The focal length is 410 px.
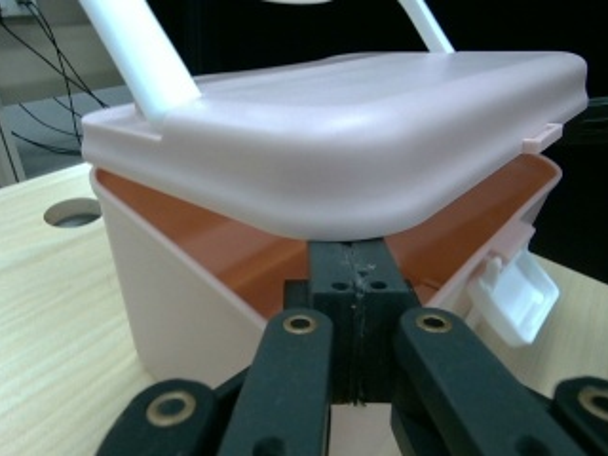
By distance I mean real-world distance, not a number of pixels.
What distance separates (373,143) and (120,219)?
0.12m

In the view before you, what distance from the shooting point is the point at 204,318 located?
137 millimetres

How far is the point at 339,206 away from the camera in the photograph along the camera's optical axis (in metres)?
0.09

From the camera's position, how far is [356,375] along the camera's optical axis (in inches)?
3.04

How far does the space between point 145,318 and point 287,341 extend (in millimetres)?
157

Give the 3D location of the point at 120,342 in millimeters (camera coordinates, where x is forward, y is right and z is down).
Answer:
(259, -115, 72)

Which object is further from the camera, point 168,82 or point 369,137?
point 168,82

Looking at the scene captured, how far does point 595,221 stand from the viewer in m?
0.76

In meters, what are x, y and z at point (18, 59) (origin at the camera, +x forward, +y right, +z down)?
(1.271, -0.884, -0.520)

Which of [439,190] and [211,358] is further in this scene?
[211,358]

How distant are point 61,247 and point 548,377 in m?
0.37

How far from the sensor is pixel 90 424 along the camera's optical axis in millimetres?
214

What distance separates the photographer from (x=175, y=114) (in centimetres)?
11.8

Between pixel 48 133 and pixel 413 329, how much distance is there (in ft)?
6.89

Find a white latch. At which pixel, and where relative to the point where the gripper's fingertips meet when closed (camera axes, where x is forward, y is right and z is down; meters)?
[519,297], offset (0.060, 0.081, 0.022)

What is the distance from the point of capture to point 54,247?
1.072ft

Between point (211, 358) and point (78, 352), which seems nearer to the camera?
point (211, 358)

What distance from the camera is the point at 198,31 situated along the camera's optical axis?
1227mm
